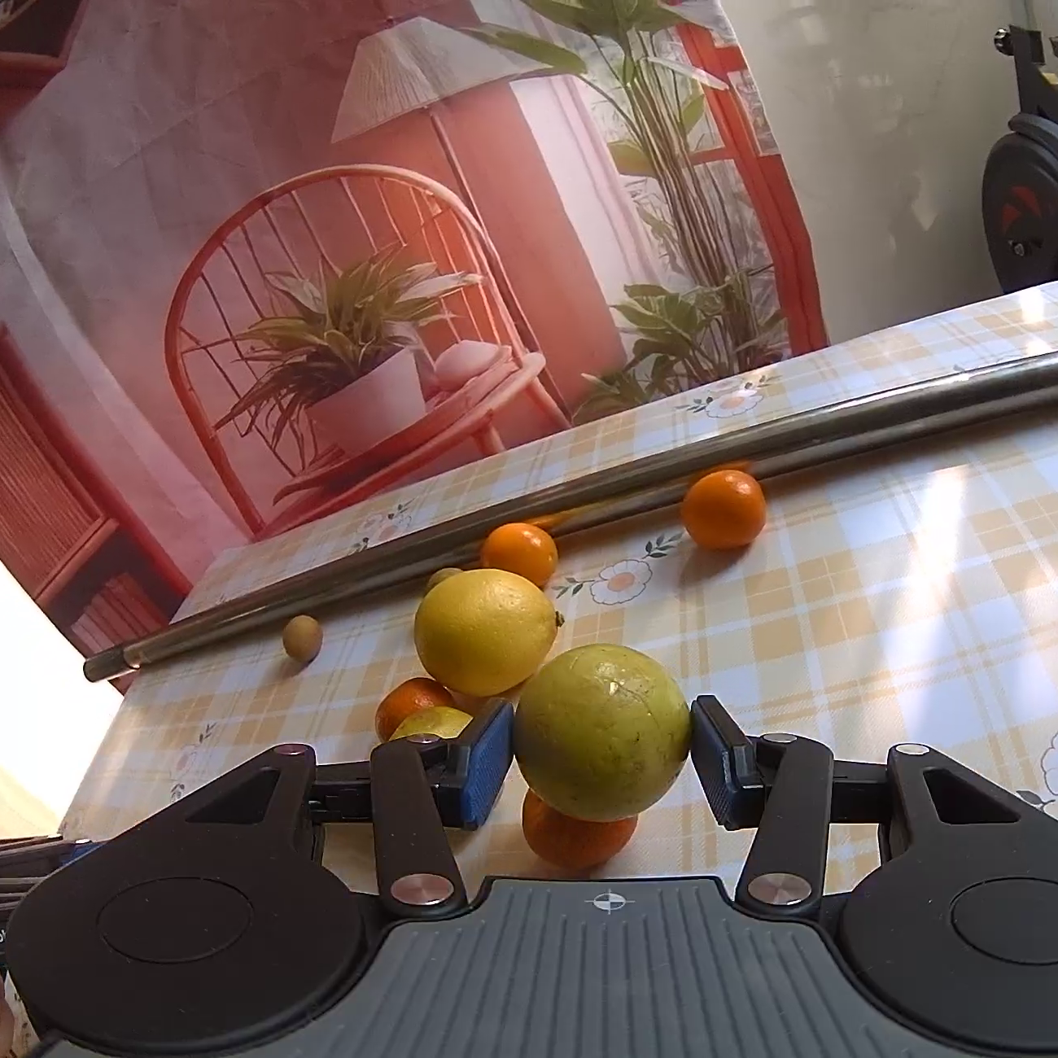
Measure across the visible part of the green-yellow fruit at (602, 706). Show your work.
True size: about 4.1 cm
Edges: (602, 644), (602, 821)
Size in pixels = 821 - 644 = 177 px
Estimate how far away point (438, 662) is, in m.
0.247
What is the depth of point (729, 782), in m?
0.098
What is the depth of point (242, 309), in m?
0.539
